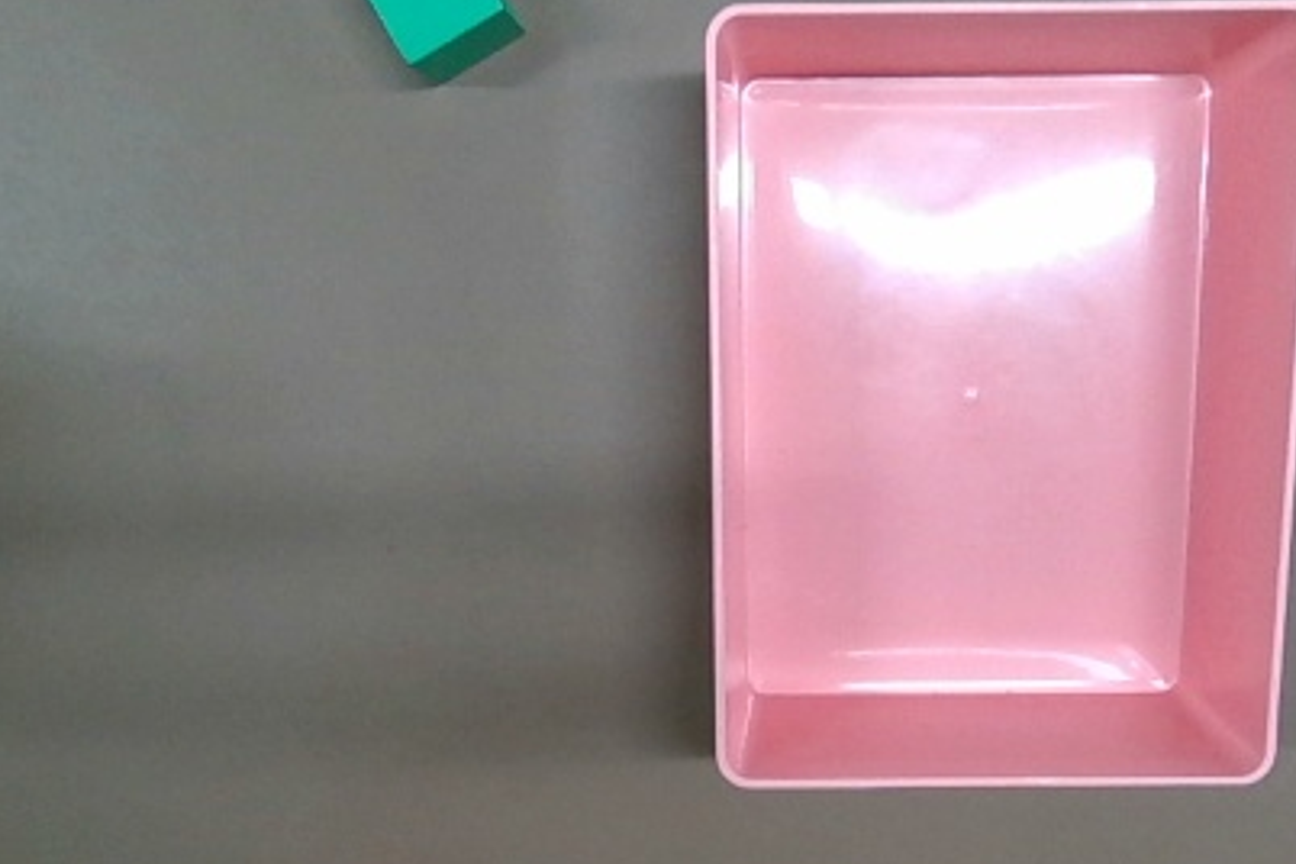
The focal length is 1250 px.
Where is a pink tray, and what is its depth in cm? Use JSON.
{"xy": [1017, 224], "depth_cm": 58.8}
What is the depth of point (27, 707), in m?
0.645
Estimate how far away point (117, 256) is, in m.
0.597
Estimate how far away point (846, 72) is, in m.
0.569
